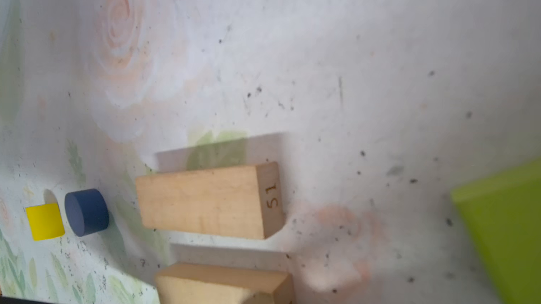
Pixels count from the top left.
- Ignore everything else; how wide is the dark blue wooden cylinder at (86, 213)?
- About 2.8 cm.
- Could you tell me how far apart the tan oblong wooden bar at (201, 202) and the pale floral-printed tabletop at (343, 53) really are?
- That's roughly 6.9 cm.
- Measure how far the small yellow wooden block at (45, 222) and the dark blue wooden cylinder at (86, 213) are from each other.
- Roughly 10.0 cm in a straight line.
